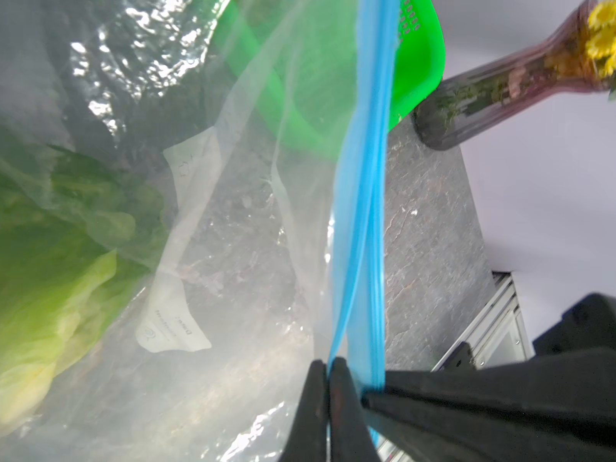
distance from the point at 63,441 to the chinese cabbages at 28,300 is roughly 10.4 cm
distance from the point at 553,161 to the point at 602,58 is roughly 23.0 cm
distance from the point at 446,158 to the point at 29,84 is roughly 54.5 cm
